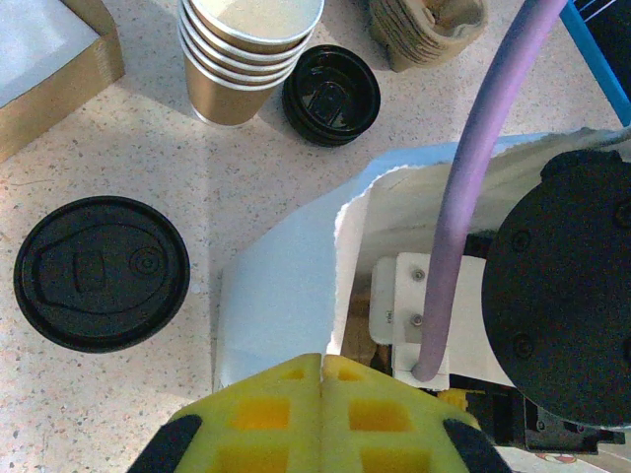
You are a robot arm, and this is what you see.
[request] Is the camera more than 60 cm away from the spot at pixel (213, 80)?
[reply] No
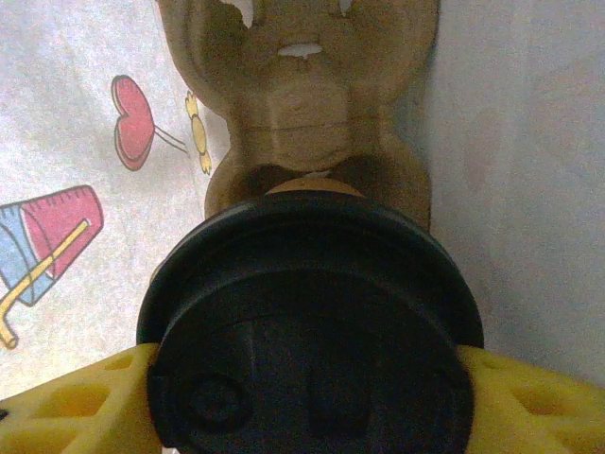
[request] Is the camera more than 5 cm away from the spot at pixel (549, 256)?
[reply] Yes
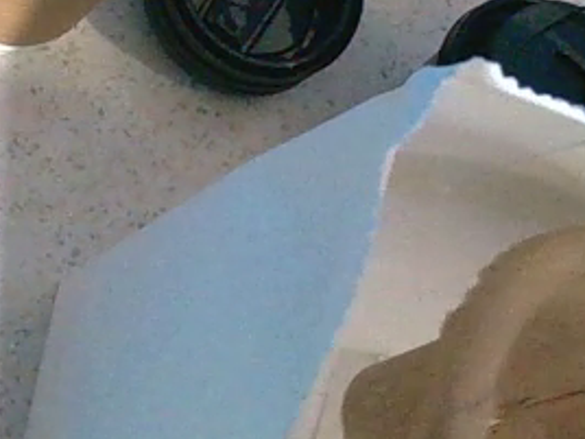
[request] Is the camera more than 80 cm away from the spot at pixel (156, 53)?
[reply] No
